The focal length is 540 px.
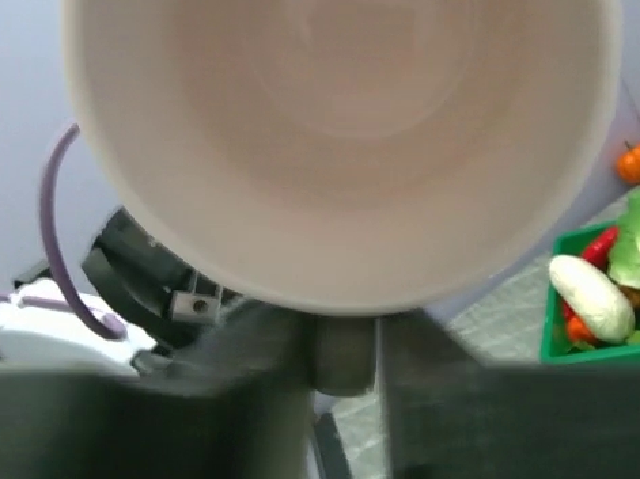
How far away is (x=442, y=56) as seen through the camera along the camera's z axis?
0.121 m

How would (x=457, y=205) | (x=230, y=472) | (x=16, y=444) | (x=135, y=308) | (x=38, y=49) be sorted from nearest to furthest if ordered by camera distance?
(x=16, y=444) → (x=230, y=472) → (x=457, y=205) → (x=135, y=308) → (x=38, y=49)

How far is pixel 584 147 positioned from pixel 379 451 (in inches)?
26.89

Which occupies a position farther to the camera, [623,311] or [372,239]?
[623,311]

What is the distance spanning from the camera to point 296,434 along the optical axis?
0.118m

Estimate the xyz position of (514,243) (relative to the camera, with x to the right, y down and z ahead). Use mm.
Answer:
(33, 1, 89)

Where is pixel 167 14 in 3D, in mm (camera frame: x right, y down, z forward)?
(-31, -46, 108)

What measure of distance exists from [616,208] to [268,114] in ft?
2.736

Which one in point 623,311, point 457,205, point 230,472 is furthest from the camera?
point 623,311

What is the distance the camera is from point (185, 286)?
0.298m

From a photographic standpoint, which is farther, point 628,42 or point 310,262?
point 628,42

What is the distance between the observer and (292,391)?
107 millimetres

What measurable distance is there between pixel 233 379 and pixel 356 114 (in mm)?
79

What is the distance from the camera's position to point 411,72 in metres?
0.126

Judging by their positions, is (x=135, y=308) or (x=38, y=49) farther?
(x=38, y=49)

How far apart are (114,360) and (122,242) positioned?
126mm

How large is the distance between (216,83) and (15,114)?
655mm

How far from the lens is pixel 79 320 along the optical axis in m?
0.422

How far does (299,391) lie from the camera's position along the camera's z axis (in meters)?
0.113

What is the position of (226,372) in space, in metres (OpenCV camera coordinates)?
(-0.013, 0.018, 0.076)

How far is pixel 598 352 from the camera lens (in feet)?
1.752

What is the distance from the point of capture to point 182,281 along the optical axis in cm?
29.8
